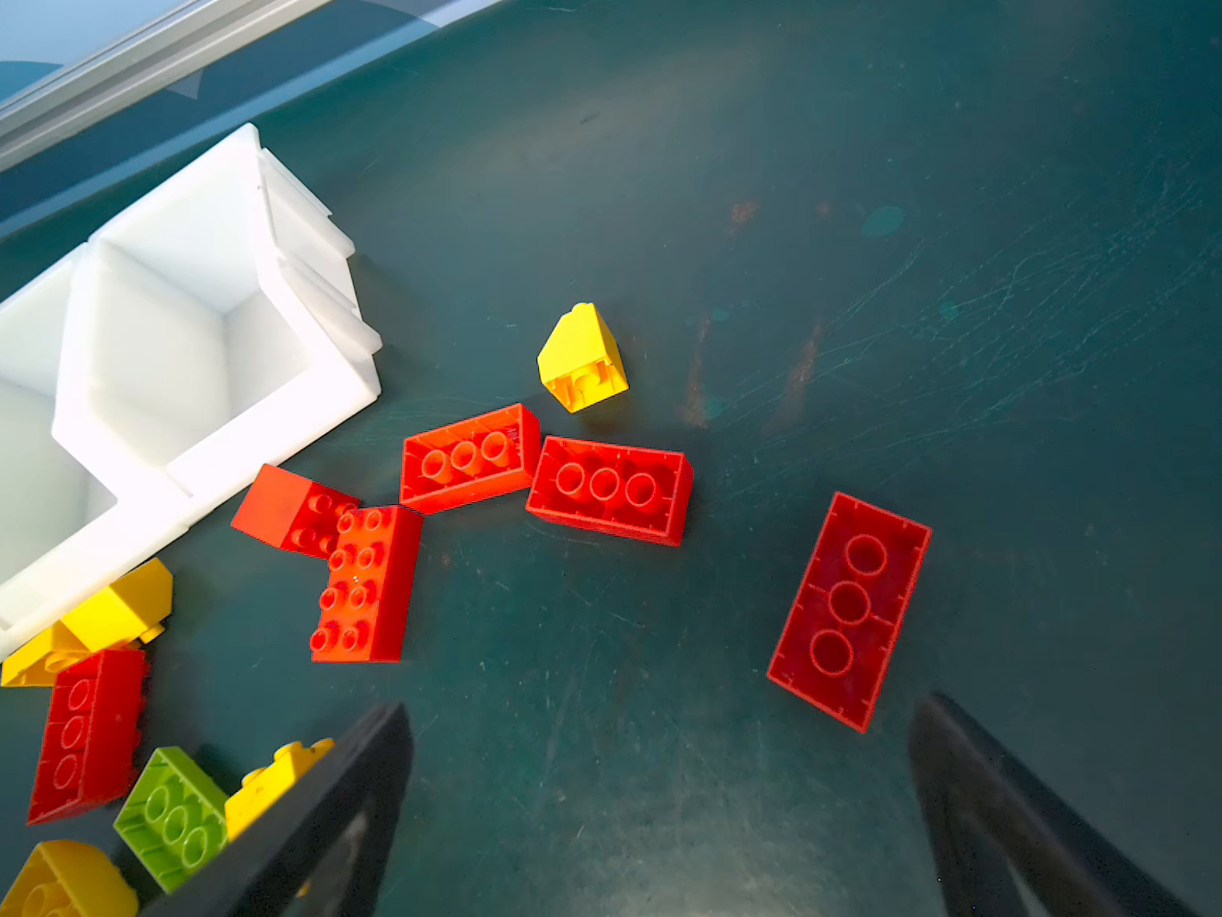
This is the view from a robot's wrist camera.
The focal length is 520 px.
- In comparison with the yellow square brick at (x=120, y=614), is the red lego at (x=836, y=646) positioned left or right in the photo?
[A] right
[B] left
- A
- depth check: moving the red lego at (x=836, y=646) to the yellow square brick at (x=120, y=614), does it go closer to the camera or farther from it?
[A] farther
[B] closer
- A
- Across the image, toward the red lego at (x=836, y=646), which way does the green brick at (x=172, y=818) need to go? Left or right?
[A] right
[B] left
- A
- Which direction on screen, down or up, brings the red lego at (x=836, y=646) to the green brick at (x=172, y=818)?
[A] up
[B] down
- B
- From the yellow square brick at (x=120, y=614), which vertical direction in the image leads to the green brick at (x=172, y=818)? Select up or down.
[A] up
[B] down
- B
